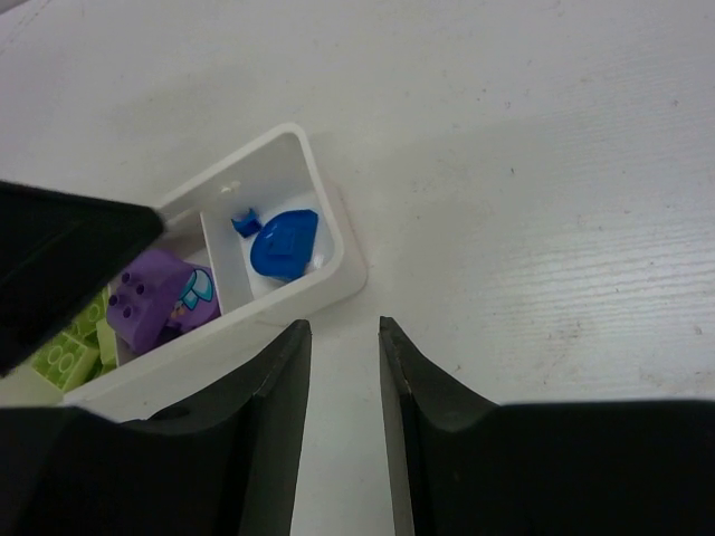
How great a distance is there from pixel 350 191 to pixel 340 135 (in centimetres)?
4.5

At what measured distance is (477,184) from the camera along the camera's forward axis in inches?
10.29

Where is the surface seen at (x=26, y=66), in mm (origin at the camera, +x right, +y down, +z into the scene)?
(-389, -239, 509)

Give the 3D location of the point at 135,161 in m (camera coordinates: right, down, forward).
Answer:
(-0.199, -0.098, 0.389)

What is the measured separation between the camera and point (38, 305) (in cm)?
15.1

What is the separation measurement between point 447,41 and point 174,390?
305 mm

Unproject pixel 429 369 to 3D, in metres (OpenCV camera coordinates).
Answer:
(0.015, 0.022, 0.097)

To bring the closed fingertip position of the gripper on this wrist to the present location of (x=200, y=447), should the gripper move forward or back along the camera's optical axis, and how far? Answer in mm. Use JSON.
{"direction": "back", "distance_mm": 100}

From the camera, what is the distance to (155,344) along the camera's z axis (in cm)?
28.3

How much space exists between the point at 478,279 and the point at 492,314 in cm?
2.1

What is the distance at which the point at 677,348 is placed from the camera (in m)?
0.204

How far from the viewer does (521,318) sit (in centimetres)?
23.4

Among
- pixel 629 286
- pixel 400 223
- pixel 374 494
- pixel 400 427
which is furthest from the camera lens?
pixel 400 223

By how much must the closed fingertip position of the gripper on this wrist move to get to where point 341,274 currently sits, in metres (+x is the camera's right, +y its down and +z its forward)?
(-0.004, -0.018, 0.075)

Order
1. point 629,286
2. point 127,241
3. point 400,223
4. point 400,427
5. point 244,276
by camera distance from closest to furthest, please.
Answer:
point 400,427, point 127,241, point 629,286, point 400,223, point 244,276

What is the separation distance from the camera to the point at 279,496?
0.304 feet

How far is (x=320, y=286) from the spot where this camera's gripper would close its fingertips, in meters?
0.077

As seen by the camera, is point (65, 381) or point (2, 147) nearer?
point (65, 381)

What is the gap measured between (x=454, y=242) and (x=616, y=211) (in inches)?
3.36

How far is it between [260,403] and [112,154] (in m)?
0.410

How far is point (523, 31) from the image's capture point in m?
0.274

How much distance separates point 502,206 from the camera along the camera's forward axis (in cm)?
25.3

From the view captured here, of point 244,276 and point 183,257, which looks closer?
point 244,276

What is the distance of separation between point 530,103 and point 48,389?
398 millimetres

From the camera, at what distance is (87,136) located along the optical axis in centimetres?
42.7

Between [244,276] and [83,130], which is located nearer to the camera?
[244,276]

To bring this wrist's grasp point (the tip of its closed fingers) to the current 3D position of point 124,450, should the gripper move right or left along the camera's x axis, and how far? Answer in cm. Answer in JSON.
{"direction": "left", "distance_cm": 1.6}
